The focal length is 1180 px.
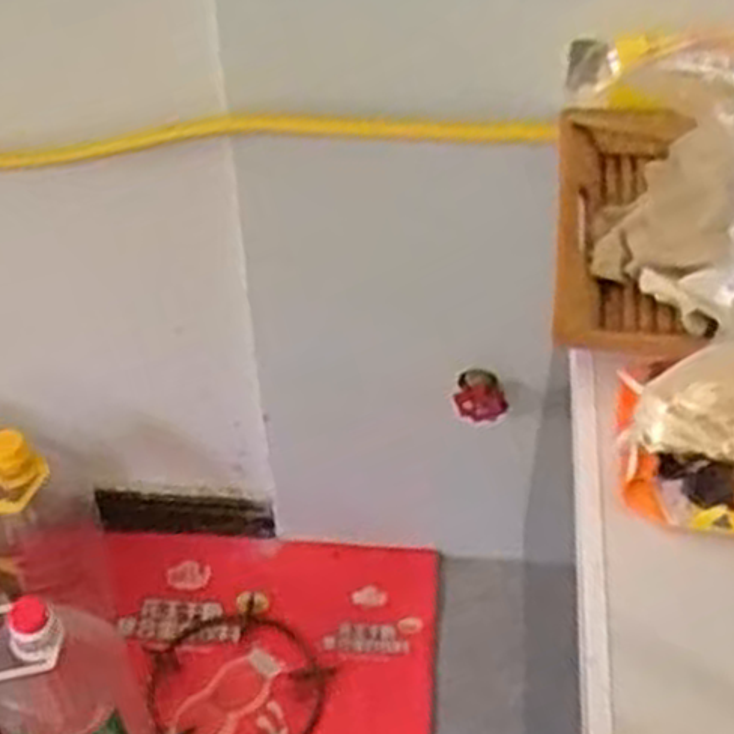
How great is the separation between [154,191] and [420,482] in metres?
0.510

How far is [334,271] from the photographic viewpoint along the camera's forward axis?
1.245 meters

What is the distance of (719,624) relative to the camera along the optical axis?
686mm

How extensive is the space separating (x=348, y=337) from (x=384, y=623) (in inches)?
15.09

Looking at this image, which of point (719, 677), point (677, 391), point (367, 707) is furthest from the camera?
point (367, 707)

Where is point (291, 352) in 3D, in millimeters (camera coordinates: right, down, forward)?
(-89, -15, 1357)

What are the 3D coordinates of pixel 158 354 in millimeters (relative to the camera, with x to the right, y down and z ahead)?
(-248, -14, 1379)

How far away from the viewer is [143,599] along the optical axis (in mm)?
1488

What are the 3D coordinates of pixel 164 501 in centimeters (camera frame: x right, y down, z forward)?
(-26.8, 17.9, 152.9)

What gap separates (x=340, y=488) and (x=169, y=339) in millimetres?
300

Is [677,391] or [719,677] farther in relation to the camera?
[677,391]

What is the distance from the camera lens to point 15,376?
56.17 inches

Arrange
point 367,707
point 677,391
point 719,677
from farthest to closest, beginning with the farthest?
point 367,707 > point 677,391 > point 719,677

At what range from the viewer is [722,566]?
0.709 metres

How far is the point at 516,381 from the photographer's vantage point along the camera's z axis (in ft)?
4.341

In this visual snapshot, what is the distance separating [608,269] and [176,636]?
2.743 feet

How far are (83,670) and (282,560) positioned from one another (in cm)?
37.9

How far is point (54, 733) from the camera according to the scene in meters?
1.193

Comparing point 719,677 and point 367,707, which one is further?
point 367,707

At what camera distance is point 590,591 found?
708mm

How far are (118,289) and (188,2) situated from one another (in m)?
0.316

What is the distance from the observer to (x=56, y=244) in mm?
1242
